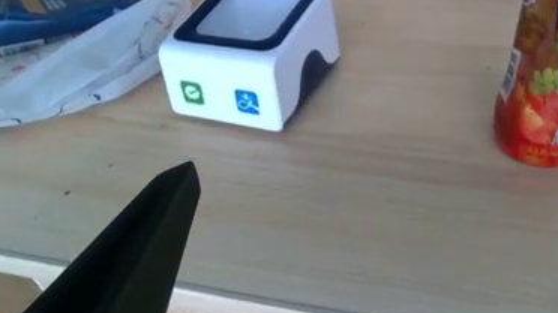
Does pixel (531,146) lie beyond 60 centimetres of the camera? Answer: no
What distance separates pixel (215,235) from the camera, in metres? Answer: approximately 0.313 metres
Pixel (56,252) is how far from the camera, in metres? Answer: approximately 0.327 metres
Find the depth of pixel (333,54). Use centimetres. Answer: approximately 40.7 centimetres
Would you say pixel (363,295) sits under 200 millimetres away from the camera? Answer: no
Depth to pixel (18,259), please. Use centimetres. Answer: approximately 32.6 centimetres
